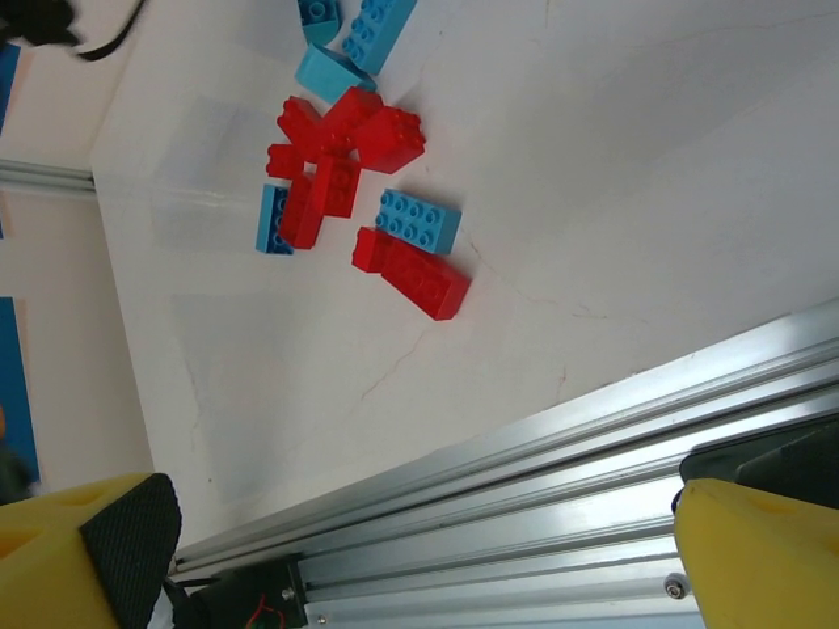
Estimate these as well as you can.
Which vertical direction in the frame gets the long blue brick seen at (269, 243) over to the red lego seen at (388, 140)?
up
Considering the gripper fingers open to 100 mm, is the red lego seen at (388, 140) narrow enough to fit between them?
yes
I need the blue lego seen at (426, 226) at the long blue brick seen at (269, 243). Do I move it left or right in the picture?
left
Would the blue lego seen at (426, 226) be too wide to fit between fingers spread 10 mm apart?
yes
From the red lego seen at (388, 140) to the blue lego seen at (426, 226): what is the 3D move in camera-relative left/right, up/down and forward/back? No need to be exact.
27 mm right, 61 mm down, 4 mm back
